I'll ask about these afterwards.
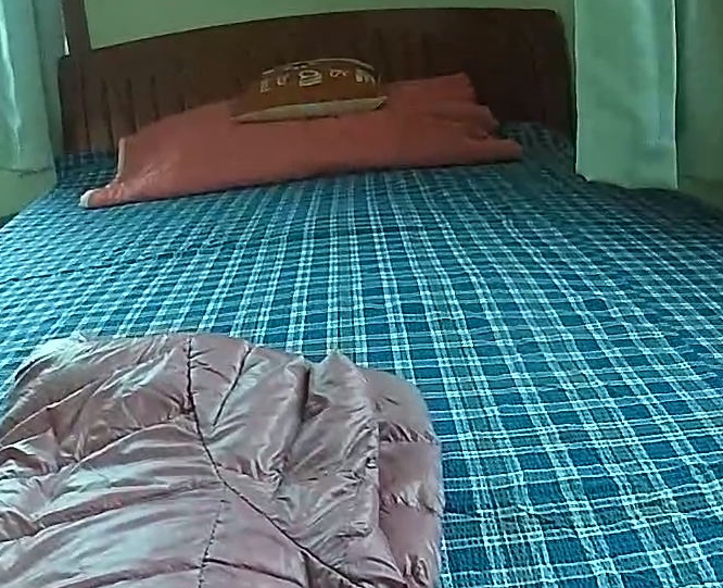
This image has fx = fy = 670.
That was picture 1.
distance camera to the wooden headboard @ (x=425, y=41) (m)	1.88
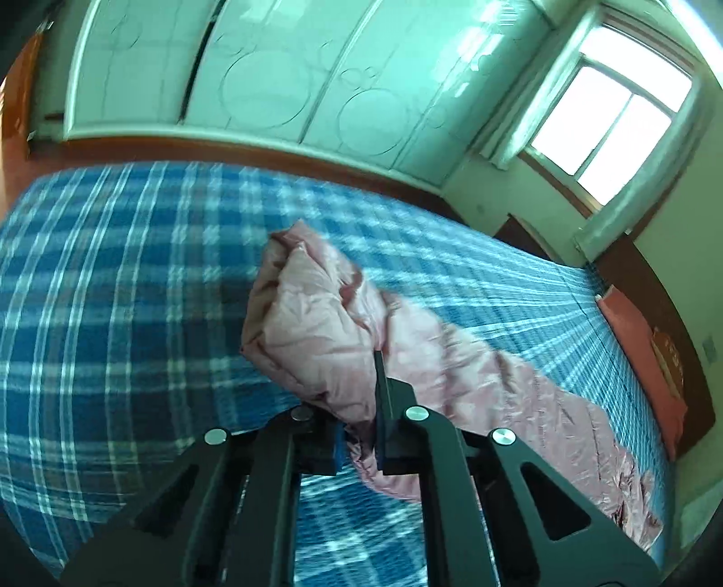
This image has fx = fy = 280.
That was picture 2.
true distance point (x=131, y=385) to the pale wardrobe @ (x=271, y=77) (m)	1.67
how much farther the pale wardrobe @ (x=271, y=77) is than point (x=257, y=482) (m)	1.10
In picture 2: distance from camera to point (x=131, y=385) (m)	0.10
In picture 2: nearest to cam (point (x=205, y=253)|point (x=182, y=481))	point (x=182, y=481)
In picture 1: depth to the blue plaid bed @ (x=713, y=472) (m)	0.44
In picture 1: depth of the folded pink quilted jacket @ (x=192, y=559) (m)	0.28
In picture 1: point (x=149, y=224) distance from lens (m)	1.19
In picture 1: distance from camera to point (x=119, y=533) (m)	0.31
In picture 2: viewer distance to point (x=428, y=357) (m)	0.20
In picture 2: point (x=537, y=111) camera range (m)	1.39
